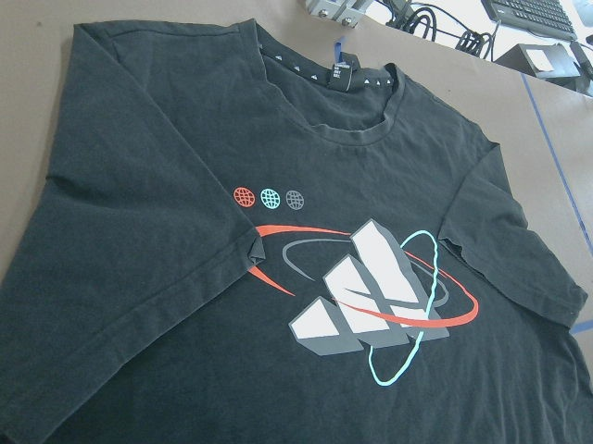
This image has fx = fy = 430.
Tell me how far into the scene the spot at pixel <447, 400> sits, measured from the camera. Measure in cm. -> I'd estimate 36.9 centimeters.
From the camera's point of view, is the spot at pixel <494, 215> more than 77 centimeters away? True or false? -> False.
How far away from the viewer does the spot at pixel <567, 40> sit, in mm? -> The depth is 1161 millimeters.
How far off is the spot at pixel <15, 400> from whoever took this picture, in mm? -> 220 millimeters, roughly.
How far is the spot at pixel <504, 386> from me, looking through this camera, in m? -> The depth is 0.411 meters.
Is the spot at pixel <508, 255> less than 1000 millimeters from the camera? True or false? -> True.
